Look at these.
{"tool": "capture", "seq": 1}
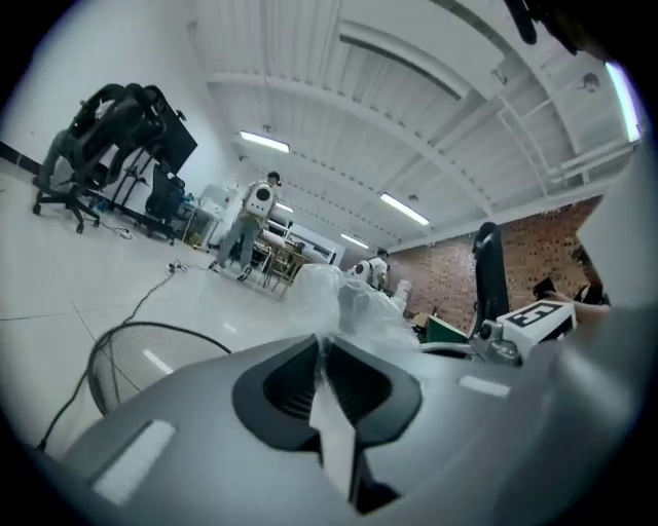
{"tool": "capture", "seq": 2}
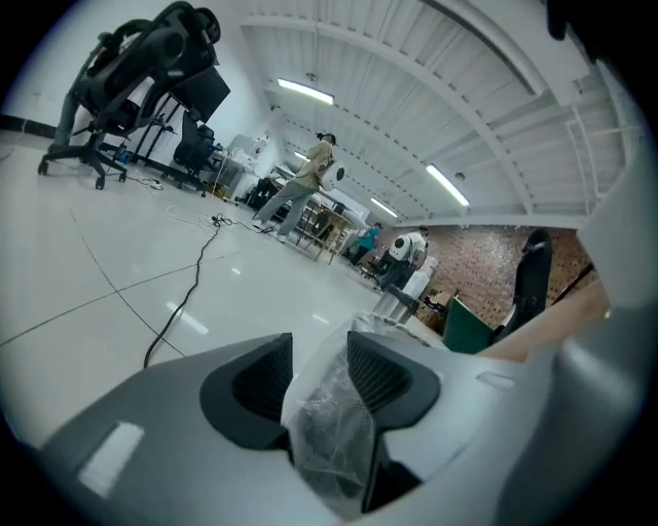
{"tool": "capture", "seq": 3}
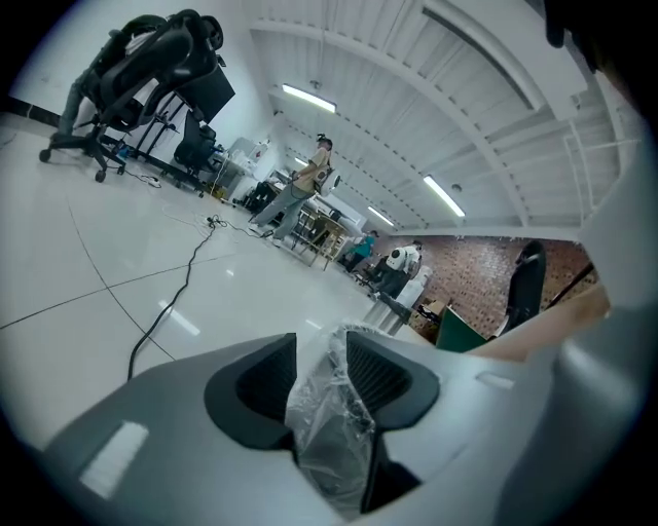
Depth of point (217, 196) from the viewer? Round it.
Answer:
Point (217, 196) sits about 2.6m away.
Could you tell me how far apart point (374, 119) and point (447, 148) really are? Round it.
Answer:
Straight line: 1.5m.
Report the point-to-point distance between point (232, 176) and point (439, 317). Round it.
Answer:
Roughly 5.1m.
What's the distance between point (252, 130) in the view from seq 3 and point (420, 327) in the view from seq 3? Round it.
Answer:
It comes to 6.0m.
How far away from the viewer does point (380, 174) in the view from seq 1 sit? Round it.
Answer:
Approximately 2.9m.
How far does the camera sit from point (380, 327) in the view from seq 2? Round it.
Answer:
The depth is 0.2m.
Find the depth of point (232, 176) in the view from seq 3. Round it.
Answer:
Somewhere near 3.0m.
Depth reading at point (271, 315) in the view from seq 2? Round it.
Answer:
Estimated at 0.5m.
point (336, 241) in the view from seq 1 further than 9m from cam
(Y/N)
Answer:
N
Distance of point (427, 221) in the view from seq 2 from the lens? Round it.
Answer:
Somewhere near 4.5m.
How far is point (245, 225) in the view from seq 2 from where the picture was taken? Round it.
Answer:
The depth is 1.6m.
